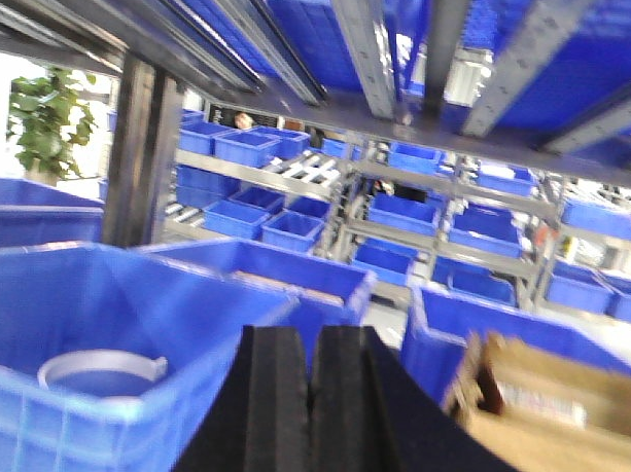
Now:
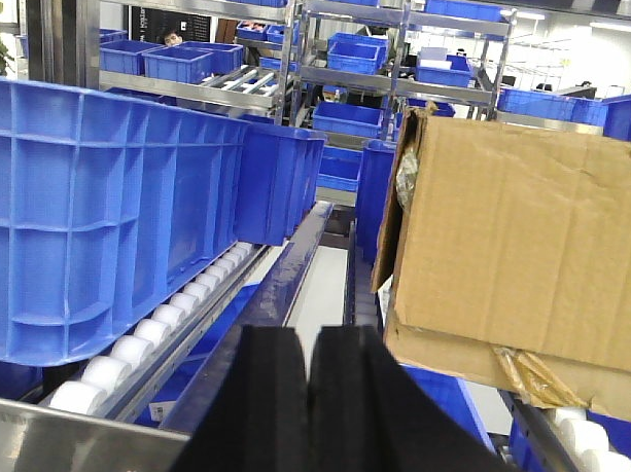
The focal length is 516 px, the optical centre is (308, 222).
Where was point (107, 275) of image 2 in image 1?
out of view
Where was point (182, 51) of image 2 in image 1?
[252, 137]
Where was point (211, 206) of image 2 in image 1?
hidden
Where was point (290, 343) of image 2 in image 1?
on the gripper
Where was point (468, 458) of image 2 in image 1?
on the gripper
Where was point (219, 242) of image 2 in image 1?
hidden
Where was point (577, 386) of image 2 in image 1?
out of view
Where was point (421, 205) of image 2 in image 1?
out of view
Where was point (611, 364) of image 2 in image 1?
out of view
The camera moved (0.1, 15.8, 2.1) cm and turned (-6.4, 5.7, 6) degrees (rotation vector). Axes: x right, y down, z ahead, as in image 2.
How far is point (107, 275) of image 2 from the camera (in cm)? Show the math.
Same point in image 1: out of view, so can't triangulate
Estimated depth ≈ 33.6 cm
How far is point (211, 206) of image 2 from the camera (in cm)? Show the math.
Same point in image 1: hidden, so can't triangulate
Estimated depth ≈ 55.5 cm
